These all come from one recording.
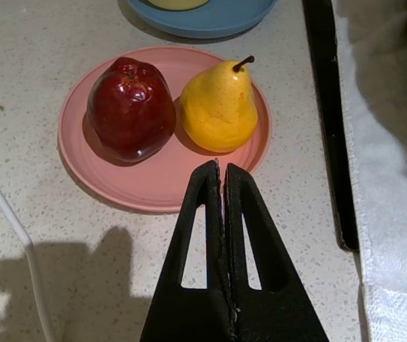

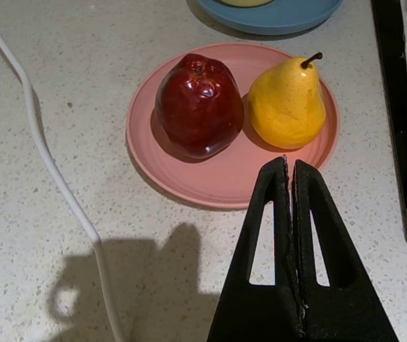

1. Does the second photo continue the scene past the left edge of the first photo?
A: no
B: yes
B
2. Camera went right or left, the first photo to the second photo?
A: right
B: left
B
